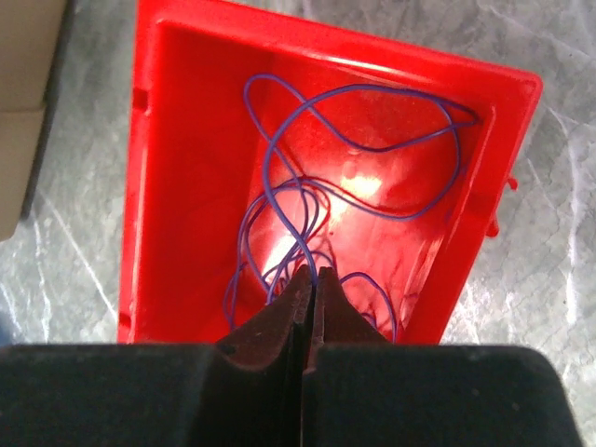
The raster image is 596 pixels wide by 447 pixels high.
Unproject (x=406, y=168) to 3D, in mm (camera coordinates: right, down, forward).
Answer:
(49, -25, 179)

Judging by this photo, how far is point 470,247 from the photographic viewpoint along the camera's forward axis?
0.109 m

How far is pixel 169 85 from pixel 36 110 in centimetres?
15.3

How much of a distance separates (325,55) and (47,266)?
283 millimetres

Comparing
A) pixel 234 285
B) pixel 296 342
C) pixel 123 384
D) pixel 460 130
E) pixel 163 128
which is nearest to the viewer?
pixel 123 384

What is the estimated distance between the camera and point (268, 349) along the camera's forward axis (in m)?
0.073

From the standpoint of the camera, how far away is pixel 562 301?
174 mm

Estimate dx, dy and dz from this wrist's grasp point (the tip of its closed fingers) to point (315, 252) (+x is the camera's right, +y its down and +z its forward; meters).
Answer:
(0.002, -0.003, 0.058)

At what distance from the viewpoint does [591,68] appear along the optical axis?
0.146m

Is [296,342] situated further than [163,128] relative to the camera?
No

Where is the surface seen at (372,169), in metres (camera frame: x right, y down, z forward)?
(0.035, -0.025, 0.185)

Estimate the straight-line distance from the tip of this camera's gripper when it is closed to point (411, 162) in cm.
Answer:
6.9

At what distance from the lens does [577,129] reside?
154 mm

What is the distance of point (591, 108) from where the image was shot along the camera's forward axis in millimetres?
150

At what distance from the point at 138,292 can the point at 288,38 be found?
4.41 inches

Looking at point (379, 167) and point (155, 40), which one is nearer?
point (155, 40)

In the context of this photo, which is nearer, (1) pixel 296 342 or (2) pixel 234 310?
(1) pixel 296 342

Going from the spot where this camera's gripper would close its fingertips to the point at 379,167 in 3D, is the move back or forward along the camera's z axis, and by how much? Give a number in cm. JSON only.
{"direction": "forward", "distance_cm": 3.5}

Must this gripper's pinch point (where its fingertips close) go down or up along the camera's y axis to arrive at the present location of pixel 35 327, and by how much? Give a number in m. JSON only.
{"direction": "down", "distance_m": 0.064}

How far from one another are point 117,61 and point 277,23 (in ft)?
0.512

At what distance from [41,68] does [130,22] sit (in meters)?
0.057

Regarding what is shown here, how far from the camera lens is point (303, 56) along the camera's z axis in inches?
4.42

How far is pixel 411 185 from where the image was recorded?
181mm

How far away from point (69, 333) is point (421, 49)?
1.073ft

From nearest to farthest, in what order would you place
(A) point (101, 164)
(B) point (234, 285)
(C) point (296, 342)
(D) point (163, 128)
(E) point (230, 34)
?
(C) point (296, 342) < (E) point (230, 34) < (D) point (163, 128) < (B) point (234, 285) < (A) point (101, 164)

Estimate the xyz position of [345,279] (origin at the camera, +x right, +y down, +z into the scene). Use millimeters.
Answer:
(25, 29, 206)

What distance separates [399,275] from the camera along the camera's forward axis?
195mm
